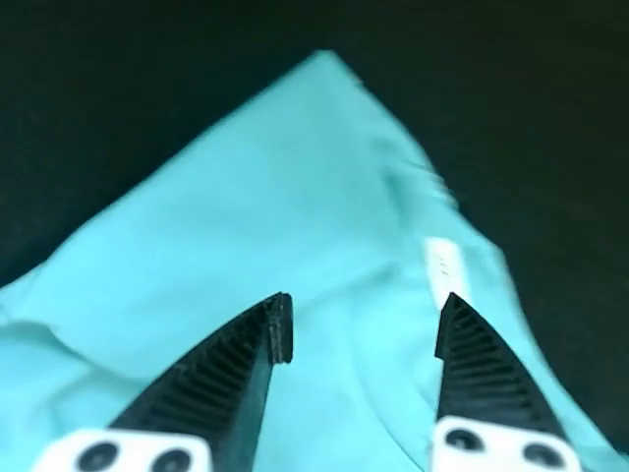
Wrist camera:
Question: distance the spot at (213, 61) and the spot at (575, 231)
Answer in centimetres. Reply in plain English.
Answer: The spot at (575, 231) lies at a distance from the spot at (213, 61) of about 15.1 centimetres.

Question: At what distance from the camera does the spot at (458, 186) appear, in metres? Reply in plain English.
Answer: The camera is separated from the spot at (458, 186) by 0.167 metres.

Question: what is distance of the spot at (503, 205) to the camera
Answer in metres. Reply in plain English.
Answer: Measured from the camera, the spot at (503, 205) is 0.166 metres away.

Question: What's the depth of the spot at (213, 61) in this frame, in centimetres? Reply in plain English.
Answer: The spot at (213, 61) is at a depth of 17.3 centimetres.

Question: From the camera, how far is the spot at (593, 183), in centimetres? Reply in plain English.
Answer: Looking through the camera, the spot at (593, 183) is about 16.4 centimetres away.

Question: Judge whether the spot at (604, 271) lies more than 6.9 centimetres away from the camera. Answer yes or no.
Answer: yes

